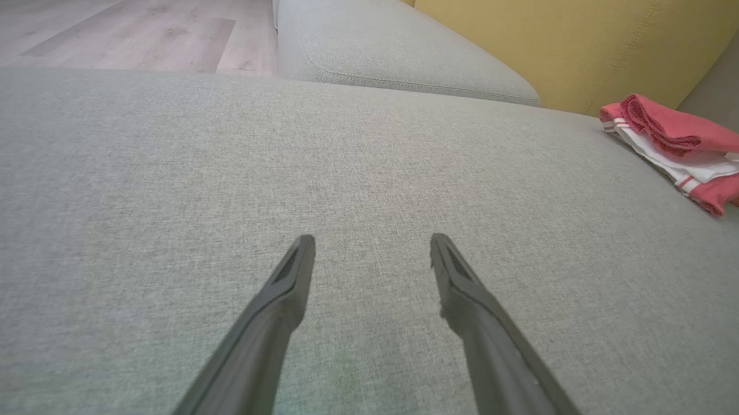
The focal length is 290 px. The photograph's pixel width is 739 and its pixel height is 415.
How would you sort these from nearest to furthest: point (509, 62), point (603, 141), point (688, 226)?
point (688, 226) < point (603, 141) < point (509, 62)

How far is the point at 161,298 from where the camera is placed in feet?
0.39

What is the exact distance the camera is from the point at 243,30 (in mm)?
1775

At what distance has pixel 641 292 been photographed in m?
0.17

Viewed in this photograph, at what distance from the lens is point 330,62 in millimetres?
524

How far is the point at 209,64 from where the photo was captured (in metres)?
1.28

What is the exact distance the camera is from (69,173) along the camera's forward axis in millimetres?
157

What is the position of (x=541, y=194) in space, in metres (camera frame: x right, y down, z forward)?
(0.134, -0.010, 0.224)

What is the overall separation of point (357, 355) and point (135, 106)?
0.25 meters

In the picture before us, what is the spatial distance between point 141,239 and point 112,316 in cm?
3.8

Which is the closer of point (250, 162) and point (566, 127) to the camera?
point (250, 162)

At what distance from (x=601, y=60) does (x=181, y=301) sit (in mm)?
809

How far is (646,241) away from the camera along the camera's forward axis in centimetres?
21.2

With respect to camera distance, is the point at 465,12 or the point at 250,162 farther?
the point at 465,12

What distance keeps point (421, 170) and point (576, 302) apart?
5.02 inches

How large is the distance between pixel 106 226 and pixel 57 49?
167.9 centimetres

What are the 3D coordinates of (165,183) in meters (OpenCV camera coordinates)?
(-0.115, -0.014, 0.163)

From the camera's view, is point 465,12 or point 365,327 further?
point 465,12

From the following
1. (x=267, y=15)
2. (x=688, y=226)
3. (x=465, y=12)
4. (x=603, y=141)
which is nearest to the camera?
(x=688, y=226)

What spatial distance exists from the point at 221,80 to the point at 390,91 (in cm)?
18.1

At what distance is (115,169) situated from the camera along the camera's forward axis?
164 millimetres

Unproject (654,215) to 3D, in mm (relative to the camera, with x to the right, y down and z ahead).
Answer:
(252, 7, 244)

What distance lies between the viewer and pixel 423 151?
0.777 feet
